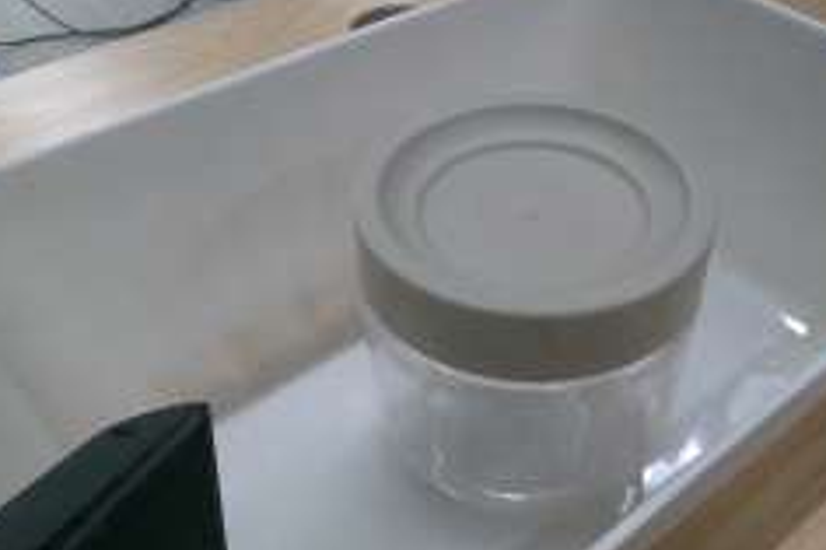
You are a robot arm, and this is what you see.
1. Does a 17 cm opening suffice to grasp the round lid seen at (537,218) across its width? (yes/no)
Yes.
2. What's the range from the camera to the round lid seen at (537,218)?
Depth: 0.167 m.
